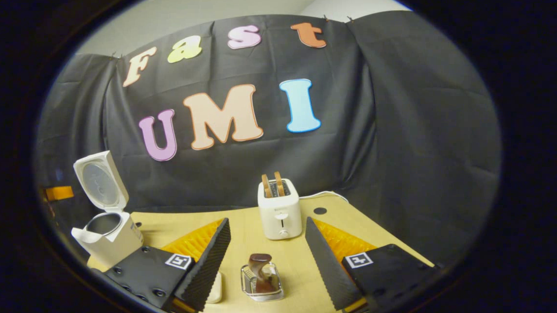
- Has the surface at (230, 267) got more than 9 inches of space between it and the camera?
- yes
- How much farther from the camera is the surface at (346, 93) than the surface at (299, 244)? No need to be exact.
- roughly 12 inches
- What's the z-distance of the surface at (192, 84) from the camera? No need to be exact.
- roughly 25 inches
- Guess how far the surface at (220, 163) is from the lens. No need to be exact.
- roughly 28 inches
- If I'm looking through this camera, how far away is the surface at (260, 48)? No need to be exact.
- roughly 27 inches
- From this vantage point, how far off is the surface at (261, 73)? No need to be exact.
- roughly 28 inches
